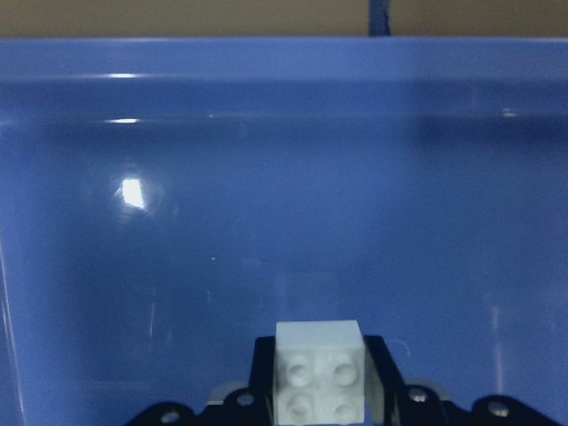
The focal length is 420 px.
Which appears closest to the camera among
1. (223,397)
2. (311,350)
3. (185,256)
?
(223,397)

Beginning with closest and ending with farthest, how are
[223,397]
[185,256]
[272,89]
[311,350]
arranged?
[223,397] → [311,350] → [272,89] → [185,256]

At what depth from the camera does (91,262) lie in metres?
0.191

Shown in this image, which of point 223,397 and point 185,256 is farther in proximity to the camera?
point 185,256

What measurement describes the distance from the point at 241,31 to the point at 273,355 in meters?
0.128

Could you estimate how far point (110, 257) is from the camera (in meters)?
0.191

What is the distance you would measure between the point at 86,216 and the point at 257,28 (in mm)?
111

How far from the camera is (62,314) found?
0.195 metres

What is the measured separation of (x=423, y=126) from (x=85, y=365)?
19.6cm

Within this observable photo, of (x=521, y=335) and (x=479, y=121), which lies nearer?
(x=479, y=121)

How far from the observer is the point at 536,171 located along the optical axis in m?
0.190

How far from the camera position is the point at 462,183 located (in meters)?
0.189

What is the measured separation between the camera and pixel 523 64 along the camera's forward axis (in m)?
0.159

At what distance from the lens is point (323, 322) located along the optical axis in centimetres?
15.8

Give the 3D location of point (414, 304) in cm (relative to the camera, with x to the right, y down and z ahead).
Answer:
(6.0, 4.5, 20.2)

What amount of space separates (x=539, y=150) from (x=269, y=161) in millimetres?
122

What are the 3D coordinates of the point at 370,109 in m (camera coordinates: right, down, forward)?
(0.034, -0.044, 0.180)

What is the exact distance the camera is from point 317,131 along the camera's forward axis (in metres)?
0.182

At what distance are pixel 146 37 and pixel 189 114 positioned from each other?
35mm

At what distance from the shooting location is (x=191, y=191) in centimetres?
18.6

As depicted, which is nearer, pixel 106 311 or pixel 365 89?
pixel 365 89

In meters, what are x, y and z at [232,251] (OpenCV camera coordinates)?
(-0.028, 0.019, 0.193)

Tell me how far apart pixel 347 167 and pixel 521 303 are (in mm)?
112
